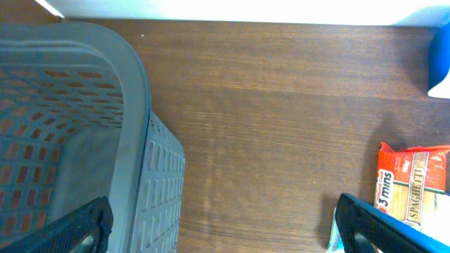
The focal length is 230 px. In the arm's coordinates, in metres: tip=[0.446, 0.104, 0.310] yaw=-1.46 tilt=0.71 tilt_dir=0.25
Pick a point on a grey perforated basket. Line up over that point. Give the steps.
Grey perforated basket: at (89, 147)
Spot straight below the gripper: (245, 189)
Gap right in the picture ≈ -0.298 m
Gap up in the picture ≈ 0.073 m
Picture right, in the arm's axes = (cos(yaw), sin(yaw)) = (cos(-1.46), sin(-1.46)) = (0.111, -0.994)
Picture up, in the arm's axes = (-sin(yaw), cos(yaw)) = (0.994, 0.111)
Move = gap right × picture right + gap up × picture up = -0.298 × (0.111, -0.994) + 0.073 × (0.994, 0.111) = (0.039, 0.304) m
Target = tip + move = (0.446, 0.104) + (0.039, 0.304) = (0.485, 0.408) m
Length of the move = √(0.039² + 0.304²) = 0.306 m
Lined up before moving (within 0.02 m)? 0.306 ≥ 0.02, so no
